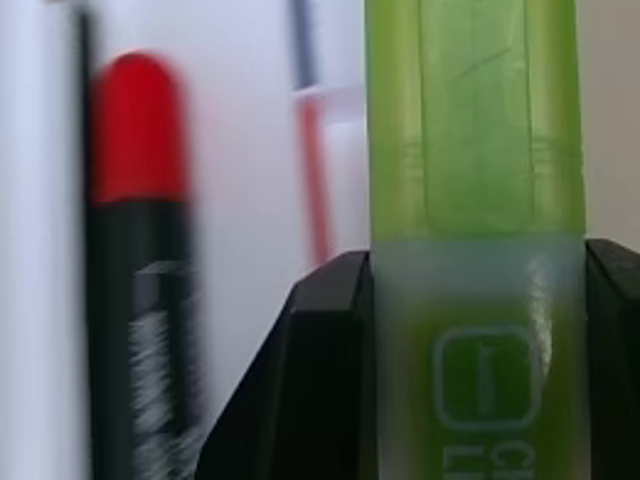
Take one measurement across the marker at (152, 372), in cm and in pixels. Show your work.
Real size ≈ 1.9 cm
Edges: (89, 374), (195, 372)
Apparent size = sqrt((195 - 89)^2 + (374 - 372)^2) = 106 px
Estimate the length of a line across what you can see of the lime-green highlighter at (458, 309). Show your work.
Real size ≈ 2.2 cm
Edges: (376, 311), (583, 307)
Apparent size = sqrt((583 - 376)^2 + (311 - 307)^2) = 207 px
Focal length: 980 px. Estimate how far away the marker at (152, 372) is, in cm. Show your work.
Depth = focal length * real size / apparent size = 980 * 1.9 / 106 = 17.6 cm
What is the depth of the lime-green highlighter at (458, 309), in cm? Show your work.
Depth = focal length * real size / apparent size = 980 * 2.2 / 207 = 10.4 cm
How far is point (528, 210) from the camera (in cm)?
10.5
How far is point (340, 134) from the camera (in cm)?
18.5
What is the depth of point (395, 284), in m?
0.11
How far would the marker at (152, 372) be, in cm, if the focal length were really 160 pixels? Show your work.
Depth = focal length * real size / apparent size = 160 * 1.9 / 106 = 2.9 cm
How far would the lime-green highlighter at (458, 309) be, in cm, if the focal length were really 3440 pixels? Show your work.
Depth = focal length * real size / apparent size = 3440 * 2.2 / 207 = 36.6 cm
